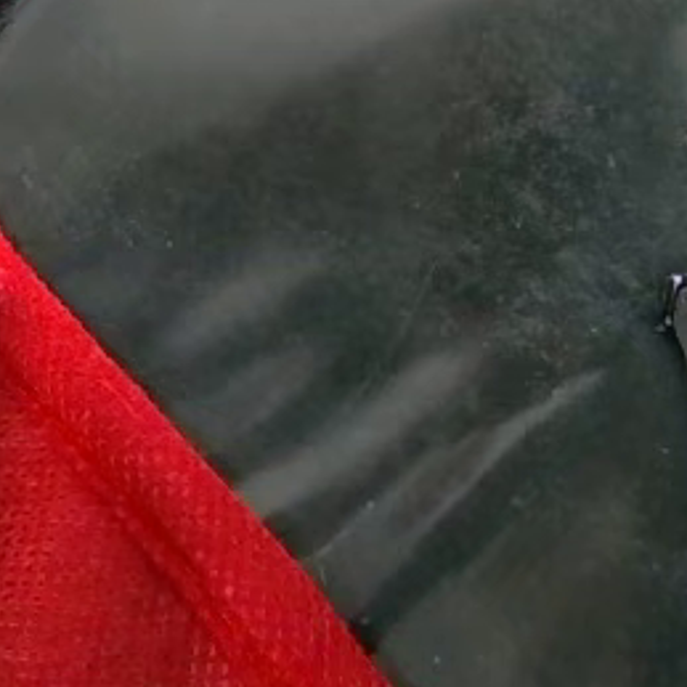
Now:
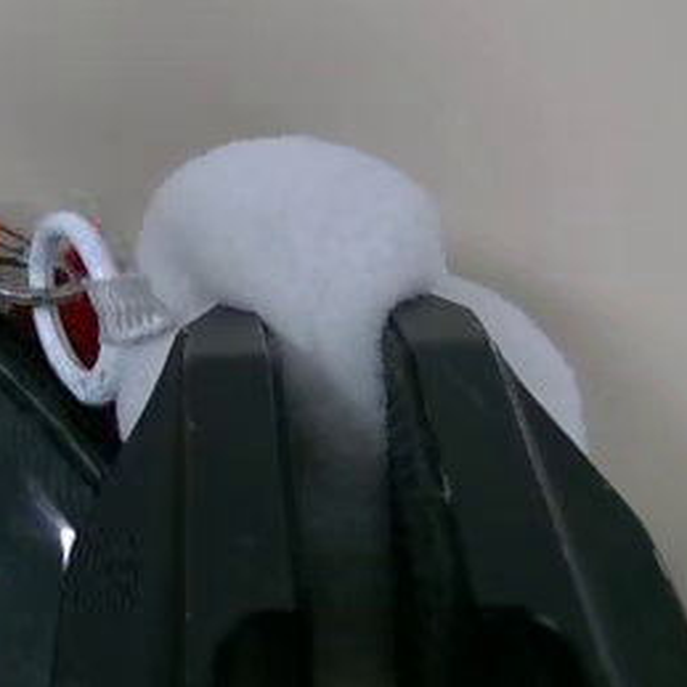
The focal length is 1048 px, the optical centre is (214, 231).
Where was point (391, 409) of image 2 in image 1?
out of view
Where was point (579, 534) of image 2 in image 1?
on the gripper
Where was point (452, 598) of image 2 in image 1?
on the gripper
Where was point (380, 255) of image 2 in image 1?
out of view
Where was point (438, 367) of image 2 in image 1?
on the gripper
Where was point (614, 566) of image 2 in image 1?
on the gripper
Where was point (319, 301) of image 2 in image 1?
out of view
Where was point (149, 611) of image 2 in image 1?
on the gripper
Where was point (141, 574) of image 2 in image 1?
on the gripper
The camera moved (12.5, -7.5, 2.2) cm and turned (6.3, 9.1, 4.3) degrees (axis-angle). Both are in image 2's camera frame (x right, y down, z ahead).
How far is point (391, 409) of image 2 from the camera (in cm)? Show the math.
Match in image 1: out of view, so can't triangulate
Estimated depth: about 7.9 cm
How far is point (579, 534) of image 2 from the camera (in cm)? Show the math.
Match in image 1: it moves with the camera, so can't triangulate
Estimated depth: about 6.5 cm
